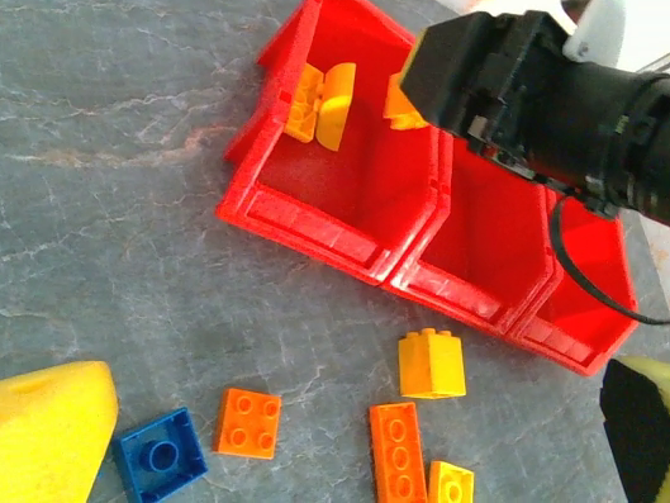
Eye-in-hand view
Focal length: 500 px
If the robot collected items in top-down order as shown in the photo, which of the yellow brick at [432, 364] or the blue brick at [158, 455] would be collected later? the blue brick
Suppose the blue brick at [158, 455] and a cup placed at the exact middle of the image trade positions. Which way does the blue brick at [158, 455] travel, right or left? right
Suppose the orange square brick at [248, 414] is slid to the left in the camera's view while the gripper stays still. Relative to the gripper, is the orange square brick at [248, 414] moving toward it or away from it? away from it
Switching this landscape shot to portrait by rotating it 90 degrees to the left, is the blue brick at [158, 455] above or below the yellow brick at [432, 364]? below
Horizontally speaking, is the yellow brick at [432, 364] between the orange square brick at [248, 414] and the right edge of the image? yes
